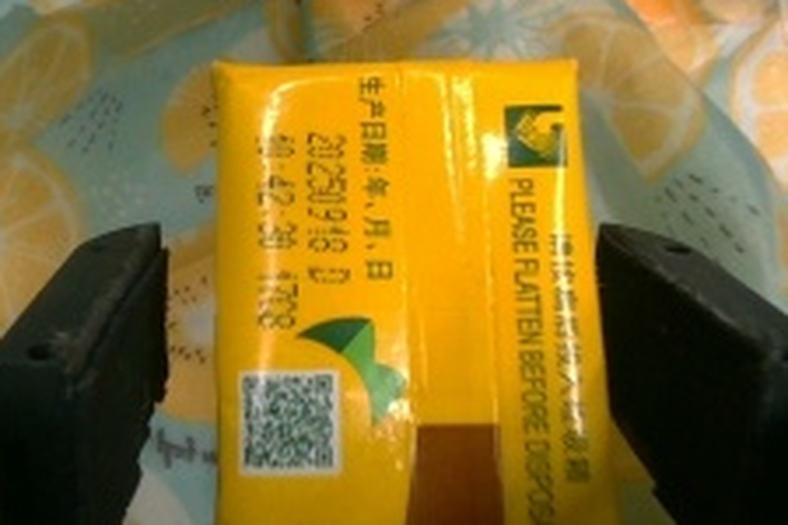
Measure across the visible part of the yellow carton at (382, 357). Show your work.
True size ≈ 3.7 cm
Edges: (218, 357), (600, 357)
Apparent size = 600 - 218 = 382 px
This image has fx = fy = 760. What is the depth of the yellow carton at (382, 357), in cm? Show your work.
Depth = focal length · true size / apparent size = 760 · 3.7 / 382 = 7.4 cm
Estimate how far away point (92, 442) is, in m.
0.072
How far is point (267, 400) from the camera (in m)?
0.077
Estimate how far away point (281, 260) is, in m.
0.080
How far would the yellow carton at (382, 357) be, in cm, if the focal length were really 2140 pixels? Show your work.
Depth = focal length · true size / apparent size = 2140 · 3.7 / 382 = 20.7 cm
